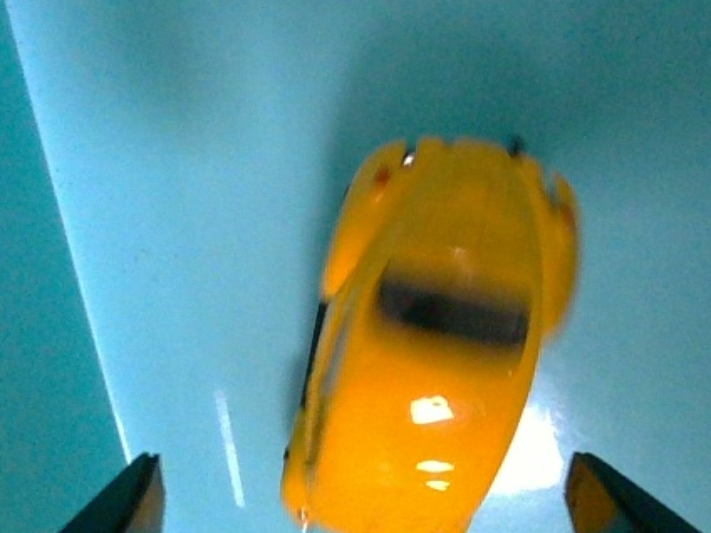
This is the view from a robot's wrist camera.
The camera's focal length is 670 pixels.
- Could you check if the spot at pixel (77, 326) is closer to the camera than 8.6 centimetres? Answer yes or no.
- no
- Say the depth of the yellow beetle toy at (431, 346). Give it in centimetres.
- 11.1 centimetres, roughly.
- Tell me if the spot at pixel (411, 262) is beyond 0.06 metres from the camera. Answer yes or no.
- yes
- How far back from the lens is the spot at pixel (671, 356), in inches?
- Approximately 6.3 inches.
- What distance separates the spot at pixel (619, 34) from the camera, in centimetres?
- It's roughly 14.0 centimetres from the lens.
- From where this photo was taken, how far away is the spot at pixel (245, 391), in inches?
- The spot at pixel (245, 391) sits about 6.7 inches away.
